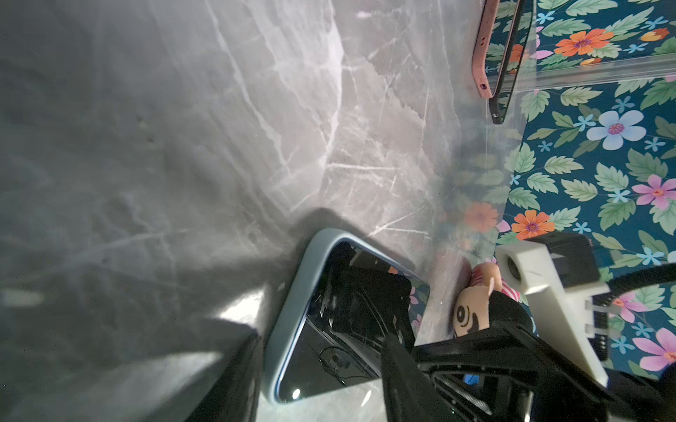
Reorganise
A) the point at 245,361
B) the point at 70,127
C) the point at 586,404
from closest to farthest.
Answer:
the point at 70,127 < the point at 245,361 < the point at 586,404

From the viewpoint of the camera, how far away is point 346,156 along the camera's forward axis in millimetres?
117

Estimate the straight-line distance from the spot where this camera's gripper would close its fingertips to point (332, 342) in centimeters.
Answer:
1.6

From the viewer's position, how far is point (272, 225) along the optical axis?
9.2cm

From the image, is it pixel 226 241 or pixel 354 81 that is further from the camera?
pixel 354 81

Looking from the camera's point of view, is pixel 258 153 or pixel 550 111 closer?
pixel 258 153

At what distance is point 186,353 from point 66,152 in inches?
2.45

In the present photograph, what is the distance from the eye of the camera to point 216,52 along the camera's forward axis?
0.220ft

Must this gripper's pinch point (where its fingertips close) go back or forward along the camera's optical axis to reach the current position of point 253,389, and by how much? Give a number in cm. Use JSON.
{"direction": "back", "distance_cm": 2.8}

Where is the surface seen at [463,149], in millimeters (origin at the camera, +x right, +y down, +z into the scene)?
(155, -67, 262)

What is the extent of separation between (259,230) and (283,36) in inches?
2.54

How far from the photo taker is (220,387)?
65 millimetres

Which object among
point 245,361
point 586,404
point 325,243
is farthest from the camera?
point 586,404

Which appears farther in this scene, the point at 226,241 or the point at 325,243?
the point at 325,243

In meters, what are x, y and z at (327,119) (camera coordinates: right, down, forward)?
(0.001, -0.039, 0.103)

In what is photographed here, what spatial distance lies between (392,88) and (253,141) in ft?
0.311

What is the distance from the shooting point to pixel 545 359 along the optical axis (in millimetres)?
164

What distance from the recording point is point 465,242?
364 millimetres

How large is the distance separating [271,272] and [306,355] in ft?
0.128

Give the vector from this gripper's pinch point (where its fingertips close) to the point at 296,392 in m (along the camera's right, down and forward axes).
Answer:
(-0.012, 0.025, 0.012)

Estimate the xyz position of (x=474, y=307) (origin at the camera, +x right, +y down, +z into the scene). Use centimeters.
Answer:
(21.6, 12.7, 34.0)

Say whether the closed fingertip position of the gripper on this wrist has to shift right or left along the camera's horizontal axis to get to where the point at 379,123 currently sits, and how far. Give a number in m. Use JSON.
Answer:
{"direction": "right", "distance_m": 0.031}

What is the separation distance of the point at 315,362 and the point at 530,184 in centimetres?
81.6

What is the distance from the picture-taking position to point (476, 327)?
33.1cm

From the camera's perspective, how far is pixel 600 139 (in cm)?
58.0

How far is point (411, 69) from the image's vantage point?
14.7 centimetres

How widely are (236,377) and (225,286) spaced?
0.088 feet
